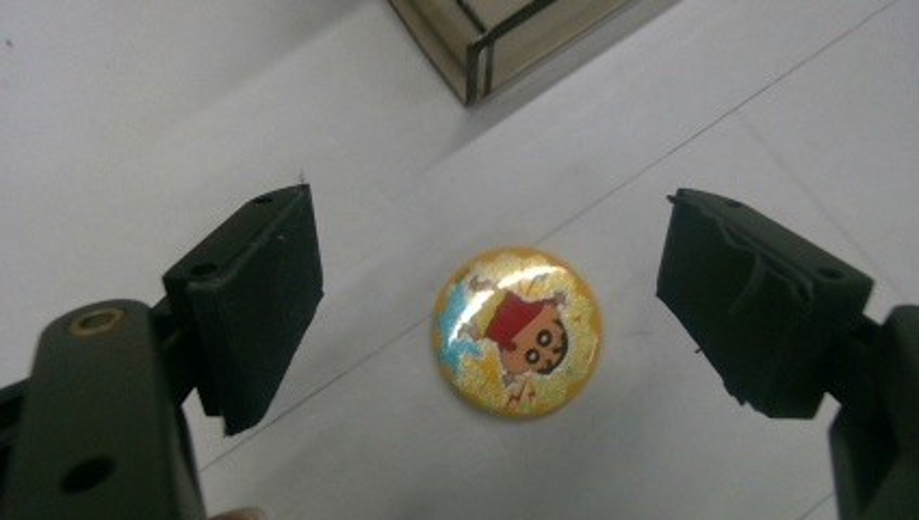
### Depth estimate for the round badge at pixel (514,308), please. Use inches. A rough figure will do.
5 in.

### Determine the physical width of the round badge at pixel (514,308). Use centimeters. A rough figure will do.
4 cm.

